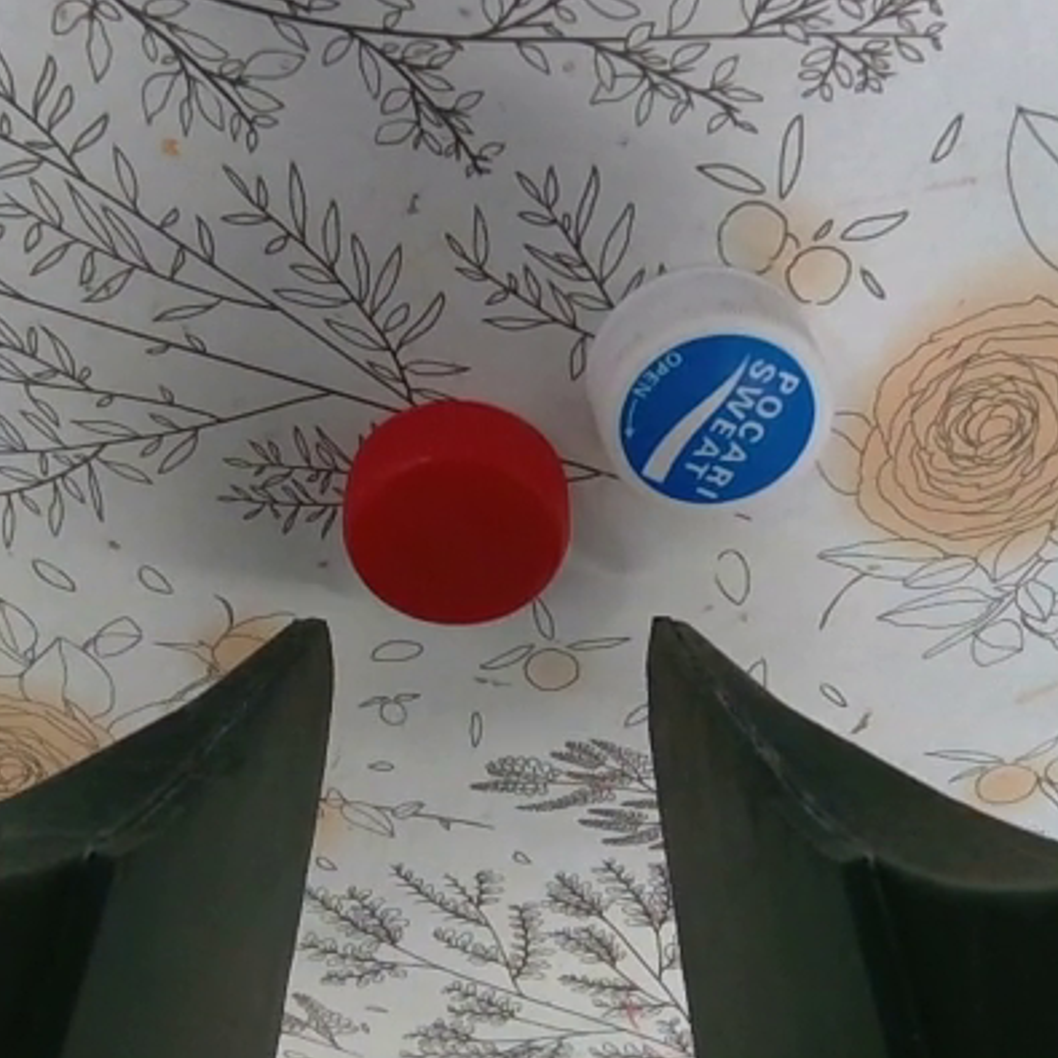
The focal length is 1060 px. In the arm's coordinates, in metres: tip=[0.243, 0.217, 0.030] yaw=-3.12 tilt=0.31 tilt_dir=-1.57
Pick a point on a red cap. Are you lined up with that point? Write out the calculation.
Red cap: at (459, 512)
Going straight down, the gripper lands at: (489, 628)
Error right in the image ≈ -0.004 m
Error up in the image ≈ 0.020 m
Image right, in the arm's axes = (cos(yaw), sin(yaw)) = (cos(-3.12), sin(-3.12)) = (-1.000, -0.022)
Image up, in the arm's axes = (-sin(yaw), cos(yaw)) = (0.022, -1.000)
Move = error right × image right + error up × image up = -0.004 × (-1.000, -0.022) + 0.020 × (0.022, -1.000) = (0.004, -0.020) m
Target = tip + move = (0.243, 0.217) + (0.004, -0.020) = (0.247, 0.197) m
Distance to move = √(0.004² + (-0.020)²) = 0.02040 m
Lined up (within 0.02 m)? 0.02040 ≥ 0.02, so no
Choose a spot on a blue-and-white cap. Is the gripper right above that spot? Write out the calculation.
Blue-and-white cap: at (705, 416)
Going straight down, the gripper lands at: (489, 628)
Error right in the image ≈ 0.027 m
Error up in the image ≈ 0.035 m
Image right, in the arm's axes = (cos(yaw), sin(yaw)) = (cos(-3.12), sin(-3.12)) = (-1.000, -0.022)
Image up, in the arm's axes = (-sin(yaw), cos(yaw)) = (0.022, -1.000)
Move = error right × image right + error up × image up = 0.027 × (-1.000, -0.022) + 0.035 × (0.022, -1.000) = (-0.026, -0.036) m
Target = tip + move = (0.243, 0.217) + (-0.026, -0.036) = (0.217, 0.181) m
Distance to move = √((-0.026)² + (-0.036)²) = 0.044 m
Lined up (within 0.02 m)? 0.044 ≥ 0.02, so no
